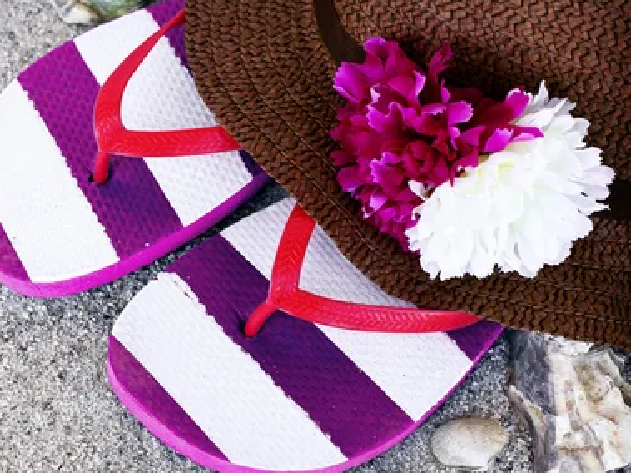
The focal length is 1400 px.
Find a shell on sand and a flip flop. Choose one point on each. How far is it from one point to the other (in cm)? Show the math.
Shell on sand: at (575, 408), depth ≈ 51.4 cm
Flip flop: at (283, 358), depth ≈ 50.8 cm
Gap across the image ≈ 10.9 cm
Depth gap = 51.4 - 50.8 = 0.6 cm
Straight-line distance = sqrt(gap across the image^2 + depth gap^2) = sqrt(10.9^2 + 0.6^2) = 10.9 cm
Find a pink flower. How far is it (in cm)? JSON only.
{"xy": [412, 132], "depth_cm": 43.2}
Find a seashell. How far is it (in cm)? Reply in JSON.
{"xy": [468, 443], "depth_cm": 51.4}
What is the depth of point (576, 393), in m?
0.515
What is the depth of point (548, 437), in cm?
51.6
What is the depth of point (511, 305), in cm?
46.5
